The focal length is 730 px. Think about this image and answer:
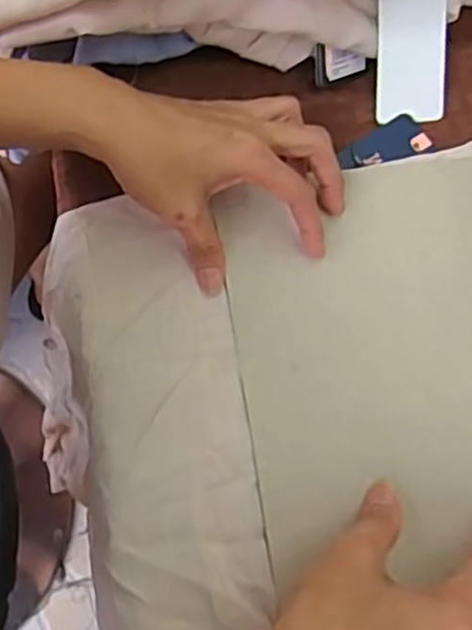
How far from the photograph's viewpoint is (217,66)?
0.47 m

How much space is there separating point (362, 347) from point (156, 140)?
17.3cm

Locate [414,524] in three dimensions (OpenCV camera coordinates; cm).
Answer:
(9.3, 10.8, 44.4)

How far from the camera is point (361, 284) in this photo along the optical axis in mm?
459

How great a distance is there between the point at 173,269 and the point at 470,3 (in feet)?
0.94

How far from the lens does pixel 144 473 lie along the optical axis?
426 mm

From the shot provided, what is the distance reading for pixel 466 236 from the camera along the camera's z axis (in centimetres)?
47.5

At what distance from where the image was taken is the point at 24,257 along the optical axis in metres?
0.61

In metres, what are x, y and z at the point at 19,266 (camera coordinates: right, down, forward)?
(-0.187, -0.041, 0.616)

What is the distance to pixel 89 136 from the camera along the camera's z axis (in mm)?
363

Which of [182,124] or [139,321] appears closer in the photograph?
[182,124]

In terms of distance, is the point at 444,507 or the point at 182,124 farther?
the point at 444,507

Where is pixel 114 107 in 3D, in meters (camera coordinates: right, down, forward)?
(-0.062, -0.106, 0.360)

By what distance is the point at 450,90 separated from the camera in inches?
19.64

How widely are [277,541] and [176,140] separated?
222 mm

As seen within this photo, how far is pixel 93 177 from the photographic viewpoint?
1.443 feet

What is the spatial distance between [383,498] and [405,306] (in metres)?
0.11

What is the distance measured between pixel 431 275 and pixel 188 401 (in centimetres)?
16.5

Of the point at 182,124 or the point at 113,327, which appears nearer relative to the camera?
the point at 182,124

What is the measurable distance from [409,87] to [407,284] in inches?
5.13

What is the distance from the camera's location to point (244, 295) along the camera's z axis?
45.0cm
